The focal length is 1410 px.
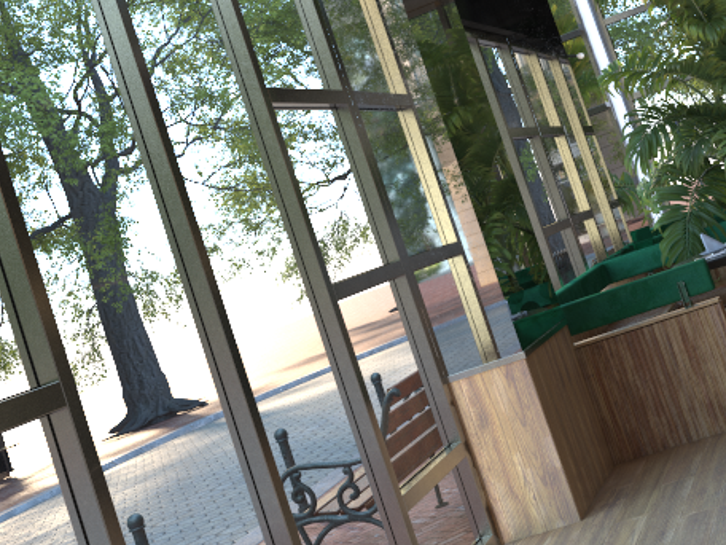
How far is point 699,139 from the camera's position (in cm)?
993

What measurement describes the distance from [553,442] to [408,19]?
1995 mm

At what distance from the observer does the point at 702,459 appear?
6.65m

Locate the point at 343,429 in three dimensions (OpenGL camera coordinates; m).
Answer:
(-0.07, -0.57, -5.40)

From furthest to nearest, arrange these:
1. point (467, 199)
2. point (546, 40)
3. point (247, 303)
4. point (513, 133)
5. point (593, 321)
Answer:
point (546, 40)
point (513, 133)
point (593, 321)
point (467, 199)
point (247, 303)

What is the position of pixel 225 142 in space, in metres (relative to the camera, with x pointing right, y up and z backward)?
(-0.50, 0.48, -5.20)

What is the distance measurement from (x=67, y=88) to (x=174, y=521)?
1.29 m

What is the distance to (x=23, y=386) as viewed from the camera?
3644mm

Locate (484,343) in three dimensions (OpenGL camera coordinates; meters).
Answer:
(0.55, -0.31, -6.41)

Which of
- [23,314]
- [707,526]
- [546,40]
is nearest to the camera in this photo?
[23,314]

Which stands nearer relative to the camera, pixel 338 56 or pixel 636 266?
pixel 338 56

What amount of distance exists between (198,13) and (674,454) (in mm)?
3306

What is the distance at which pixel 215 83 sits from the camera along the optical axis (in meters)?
5.28

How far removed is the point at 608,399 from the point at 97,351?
3838mm

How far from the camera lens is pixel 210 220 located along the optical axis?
489 cm

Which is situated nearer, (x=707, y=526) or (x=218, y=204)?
(x=218, y=204)

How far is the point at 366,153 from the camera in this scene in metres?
6.45

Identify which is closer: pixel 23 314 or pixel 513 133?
pixel 23 314

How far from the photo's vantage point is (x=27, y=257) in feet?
12.2

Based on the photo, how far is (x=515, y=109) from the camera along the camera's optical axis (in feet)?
32.8

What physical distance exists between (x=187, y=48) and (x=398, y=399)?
1.79 m

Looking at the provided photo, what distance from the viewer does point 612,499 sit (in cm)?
654

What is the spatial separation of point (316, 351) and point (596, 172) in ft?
17.1
